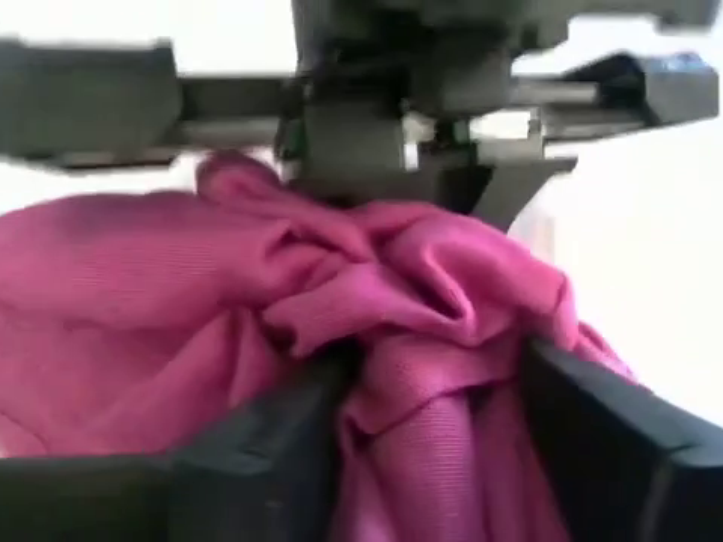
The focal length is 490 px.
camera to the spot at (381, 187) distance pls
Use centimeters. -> 10.8cm
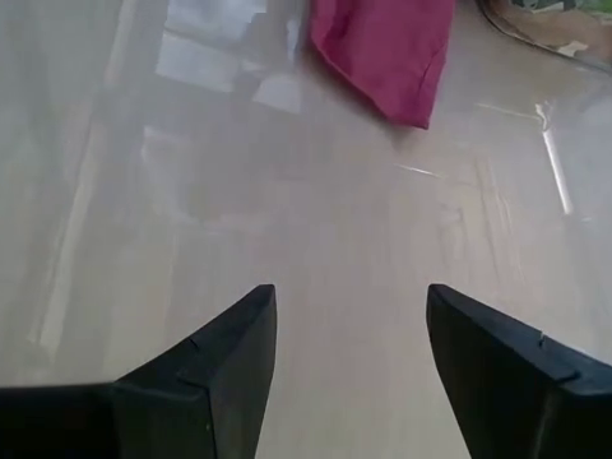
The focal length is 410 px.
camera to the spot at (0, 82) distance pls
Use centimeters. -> 19.0cm
